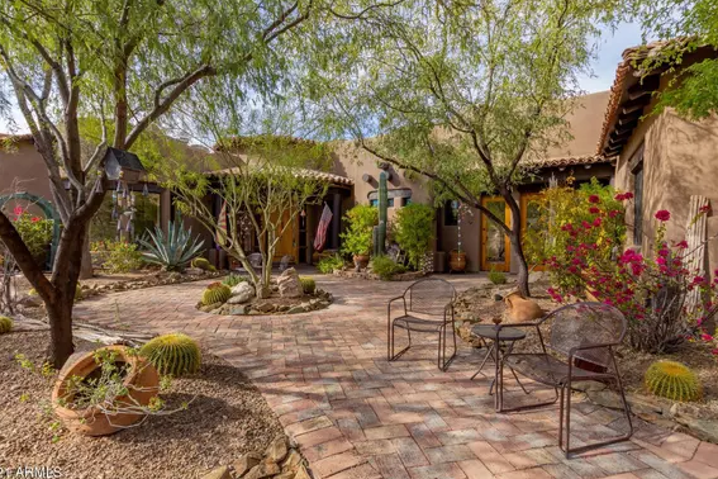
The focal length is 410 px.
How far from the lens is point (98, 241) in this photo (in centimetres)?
1277

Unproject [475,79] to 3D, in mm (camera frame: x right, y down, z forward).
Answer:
(1854, -2549, 6472)

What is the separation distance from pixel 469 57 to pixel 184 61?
4480mm

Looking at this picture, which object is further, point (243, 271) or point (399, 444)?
point (243, 271)

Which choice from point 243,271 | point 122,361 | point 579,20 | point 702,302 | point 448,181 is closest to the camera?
point 122,361

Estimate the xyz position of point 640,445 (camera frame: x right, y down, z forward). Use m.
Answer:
(1.76, 1.29, 2.54)

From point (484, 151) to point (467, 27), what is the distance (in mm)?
2281

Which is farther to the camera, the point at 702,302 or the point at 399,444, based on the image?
the point at 702,302

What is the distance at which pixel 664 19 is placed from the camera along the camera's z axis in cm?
384

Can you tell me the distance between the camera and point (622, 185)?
839 centimetres

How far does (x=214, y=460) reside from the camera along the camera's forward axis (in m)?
2.44

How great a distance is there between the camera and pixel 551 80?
19.8 feet

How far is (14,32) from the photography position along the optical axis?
2.73 meters

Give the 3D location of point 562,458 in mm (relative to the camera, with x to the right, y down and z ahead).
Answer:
(1201, 1286, 2388)

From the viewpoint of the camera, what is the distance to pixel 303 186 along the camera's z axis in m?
8.32

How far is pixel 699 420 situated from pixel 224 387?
139 inches

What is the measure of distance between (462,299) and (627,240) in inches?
138

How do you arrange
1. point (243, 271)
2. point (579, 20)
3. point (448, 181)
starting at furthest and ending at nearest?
point (243, 271) → point (448, 181) → point (579, 20)

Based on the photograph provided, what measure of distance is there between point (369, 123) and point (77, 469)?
5755 millimetres

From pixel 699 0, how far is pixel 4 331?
8034mm

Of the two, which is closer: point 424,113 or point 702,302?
point 702,302

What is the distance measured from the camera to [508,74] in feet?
20.4

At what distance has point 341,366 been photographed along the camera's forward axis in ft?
13.2
